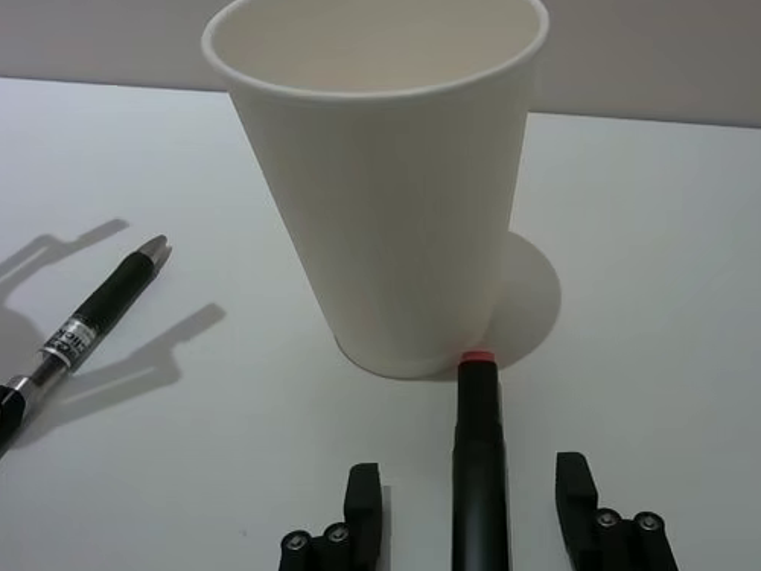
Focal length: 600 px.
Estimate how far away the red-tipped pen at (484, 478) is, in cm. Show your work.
Real size ≈ 1.5 cm
Edges: (452, 478), (506, 478)
Size in the image = 506 - 452 = 54 px
Depth = focal length · real size / size in the image = 600 · 1.5 / 54 = 16.7 cm
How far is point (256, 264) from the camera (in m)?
0.259
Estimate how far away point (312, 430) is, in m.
0.200
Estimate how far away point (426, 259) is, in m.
0.164
